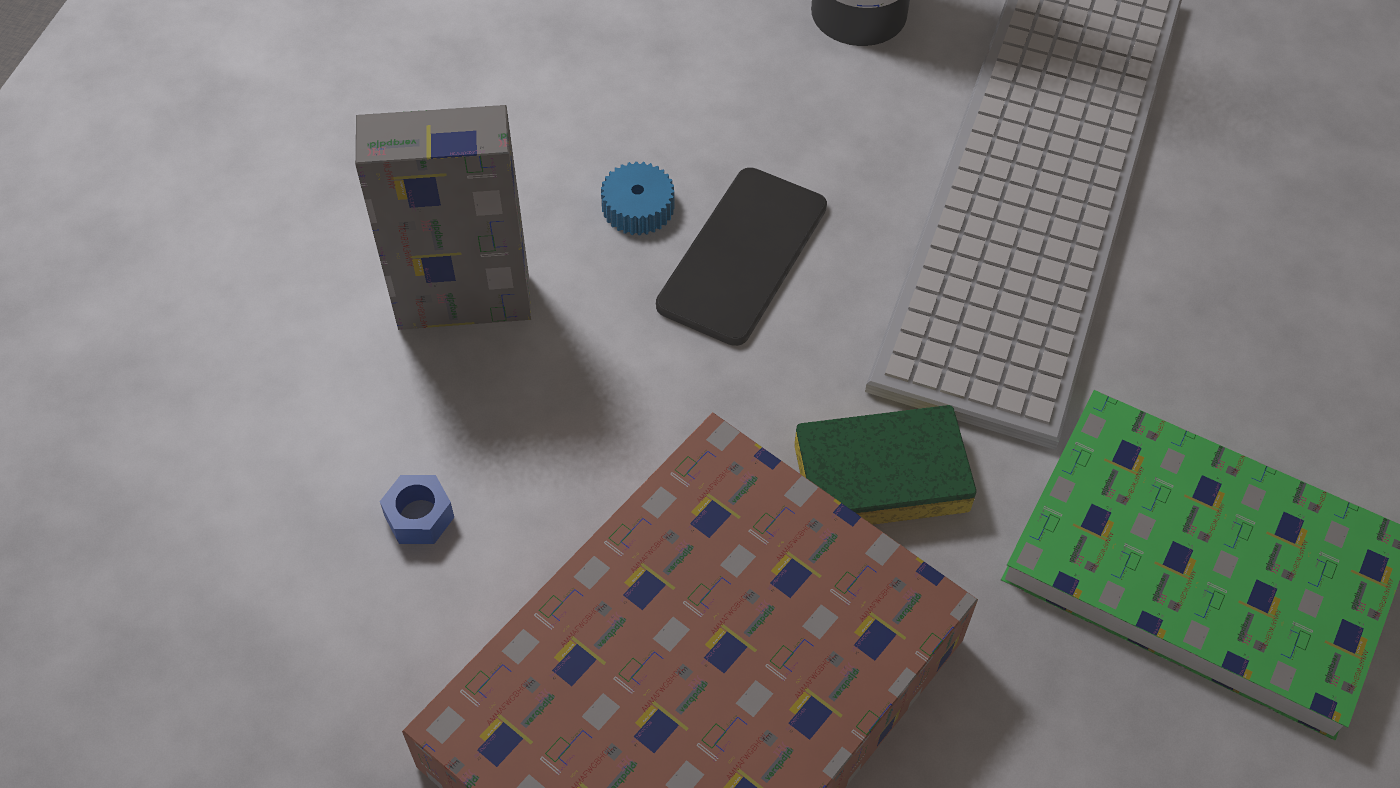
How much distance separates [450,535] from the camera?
39.66 inches

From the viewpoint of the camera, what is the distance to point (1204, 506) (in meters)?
1.000

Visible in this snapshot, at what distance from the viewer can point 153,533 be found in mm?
1006

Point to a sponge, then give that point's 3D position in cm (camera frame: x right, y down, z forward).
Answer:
(890,463), at (12.0, 4.4, 101.0)

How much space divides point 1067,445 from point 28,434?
674mm

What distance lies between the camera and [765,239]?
1126 mm

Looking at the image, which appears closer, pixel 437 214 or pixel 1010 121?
pixel 437 214

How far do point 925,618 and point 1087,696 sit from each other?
0.398 ft

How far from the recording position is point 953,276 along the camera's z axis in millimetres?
1104

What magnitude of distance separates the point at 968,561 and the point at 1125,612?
0.100 metres

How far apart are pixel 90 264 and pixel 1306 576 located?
834mm

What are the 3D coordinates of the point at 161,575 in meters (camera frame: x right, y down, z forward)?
(-0.334, 0.112, 0.990)

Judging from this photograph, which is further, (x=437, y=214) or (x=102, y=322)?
(x=102, y=322)

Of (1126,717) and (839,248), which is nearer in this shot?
(1126,717)

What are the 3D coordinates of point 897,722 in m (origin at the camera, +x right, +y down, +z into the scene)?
(0.117, 0.194, 0.943)

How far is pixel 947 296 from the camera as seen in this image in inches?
43.03

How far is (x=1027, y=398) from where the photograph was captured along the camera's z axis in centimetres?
105.1

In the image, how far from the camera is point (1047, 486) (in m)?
1.006
